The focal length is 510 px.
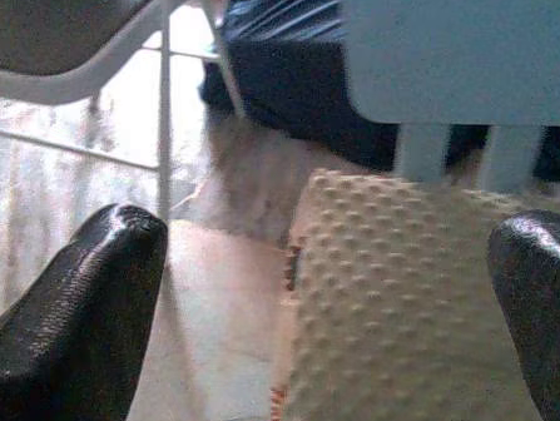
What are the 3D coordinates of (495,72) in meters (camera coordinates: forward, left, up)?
(0.441, -0.189, 0.121)

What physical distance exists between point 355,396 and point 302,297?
95mm

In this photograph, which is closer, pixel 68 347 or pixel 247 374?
pixel 68 347

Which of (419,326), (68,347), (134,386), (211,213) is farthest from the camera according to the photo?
(211,213)

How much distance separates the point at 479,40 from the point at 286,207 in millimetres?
601

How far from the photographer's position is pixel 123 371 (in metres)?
0.08

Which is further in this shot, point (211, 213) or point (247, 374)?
point (211, 213)

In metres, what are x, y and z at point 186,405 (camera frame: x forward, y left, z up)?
(0.789, 0.143, -0.299)

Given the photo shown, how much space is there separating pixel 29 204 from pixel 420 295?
88.0 centimetres

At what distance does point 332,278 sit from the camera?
17.45 inches

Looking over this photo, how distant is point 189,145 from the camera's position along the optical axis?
1.10 meters

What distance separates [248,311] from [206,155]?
370mm

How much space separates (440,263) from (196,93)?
896 mm

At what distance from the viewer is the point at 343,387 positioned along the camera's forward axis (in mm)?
395

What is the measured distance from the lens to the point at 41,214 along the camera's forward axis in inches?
40.27

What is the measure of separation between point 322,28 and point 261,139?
0.27 metres

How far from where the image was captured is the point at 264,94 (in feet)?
3.39

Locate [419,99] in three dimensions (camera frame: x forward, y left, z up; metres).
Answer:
(0.465, -0.128, 0.101)

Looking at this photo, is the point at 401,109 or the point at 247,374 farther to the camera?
the point at 247,374

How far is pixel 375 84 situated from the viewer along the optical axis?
46.0cm

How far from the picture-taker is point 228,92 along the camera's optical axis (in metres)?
1.08

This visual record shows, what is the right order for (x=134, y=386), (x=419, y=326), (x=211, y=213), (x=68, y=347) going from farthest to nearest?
(x=211, y=213) > (x=419, y=326) > (x=134, y=386) > (x=68, y=347)

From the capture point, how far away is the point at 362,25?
426 mm
